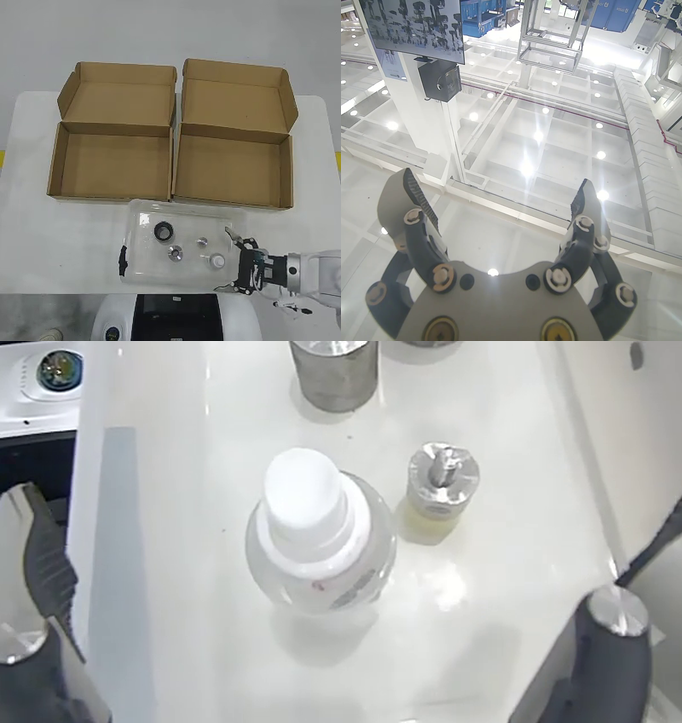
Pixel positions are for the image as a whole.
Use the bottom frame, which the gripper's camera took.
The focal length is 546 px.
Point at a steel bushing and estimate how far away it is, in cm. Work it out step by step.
Position in the image: (331, 342)
Endpoints: (290, 346), (378, 346)
Span in pixels = 378 - 290 = 88 px
True span ≈ 3.5 cm
Depth = focal length × true span / span in pixels = 546 × 3.5 / 88 = 21.7 cm
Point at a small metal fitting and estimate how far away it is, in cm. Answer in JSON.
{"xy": [442, 491], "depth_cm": 18.9}
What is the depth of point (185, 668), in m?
0.216
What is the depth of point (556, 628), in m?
0.214
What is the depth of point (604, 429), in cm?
22.9
